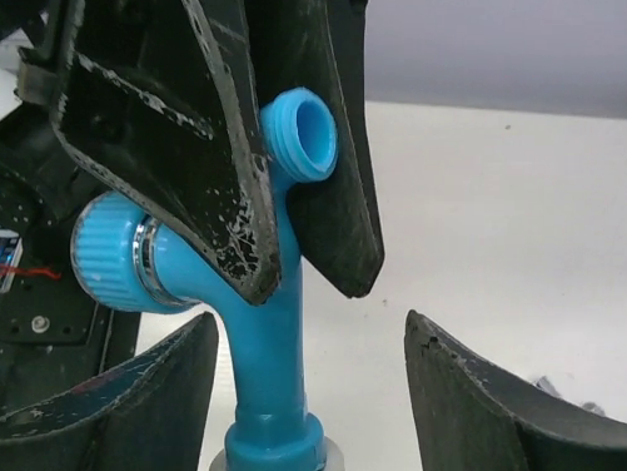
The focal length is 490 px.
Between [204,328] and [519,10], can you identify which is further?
[519,10]

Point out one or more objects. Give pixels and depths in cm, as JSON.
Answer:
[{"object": "bright blue faucet", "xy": [268, 332], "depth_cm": 11.7}]

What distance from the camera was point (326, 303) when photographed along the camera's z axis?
1.474ft

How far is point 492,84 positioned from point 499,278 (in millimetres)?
349

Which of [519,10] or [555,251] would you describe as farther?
[519,10]

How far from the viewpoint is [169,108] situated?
0.375 ft

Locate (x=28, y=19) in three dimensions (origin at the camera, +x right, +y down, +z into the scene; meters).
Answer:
(-0.122, -0.092, 0.215)

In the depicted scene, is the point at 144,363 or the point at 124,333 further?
the point at 124,333

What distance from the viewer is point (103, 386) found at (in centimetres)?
9.0

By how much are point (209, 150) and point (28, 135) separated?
29.0 cm

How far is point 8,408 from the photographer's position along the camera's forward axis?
363 mm

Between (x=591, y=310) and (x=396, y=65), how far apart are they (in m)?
0.402

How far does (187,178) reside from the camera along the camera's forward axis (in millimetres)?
113

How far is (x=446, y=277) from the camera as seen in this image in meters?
0.480

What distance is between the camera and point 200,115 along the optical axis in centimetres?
10.9

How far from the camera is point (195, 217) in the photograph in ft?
0.364

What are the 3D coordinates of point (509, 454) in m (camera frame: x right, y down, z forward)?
(0.028, 0.031, 0.068)

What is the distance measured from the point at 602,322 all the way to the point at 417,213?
0.694 feet
